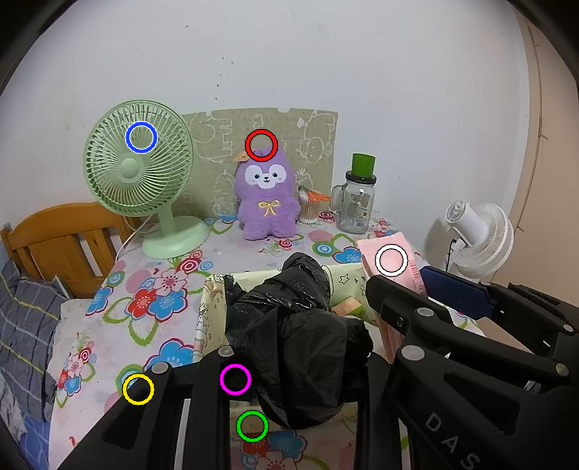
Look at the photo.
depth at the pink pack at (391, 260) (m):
0.125
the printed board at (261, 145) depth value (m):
0.504
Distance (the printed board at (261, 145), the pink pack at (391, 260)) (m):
0.486
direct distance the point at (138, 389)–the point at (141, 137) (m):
0.354
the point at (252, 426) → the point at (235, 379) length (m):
0.111
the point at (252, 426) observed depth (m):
0.133
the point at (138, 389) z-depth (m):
0.049
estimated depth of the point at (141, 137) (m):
0.253
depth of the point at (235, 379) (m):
0.069
